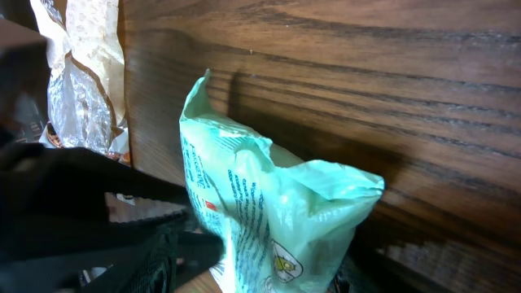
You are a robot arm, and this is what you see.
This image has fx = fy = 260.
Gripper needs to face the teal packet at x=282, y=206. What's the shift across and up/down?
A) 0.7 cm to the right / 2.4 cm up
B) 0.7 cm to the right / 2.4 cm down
A
